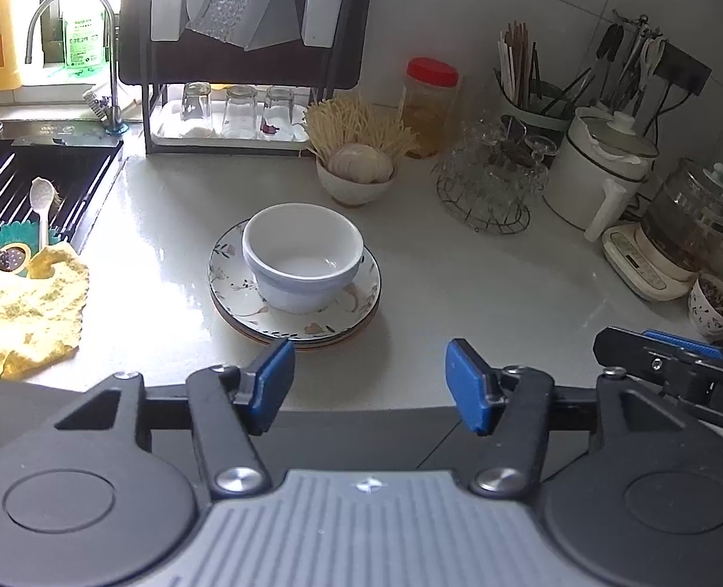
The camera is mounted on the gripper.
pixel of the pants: Not visible.
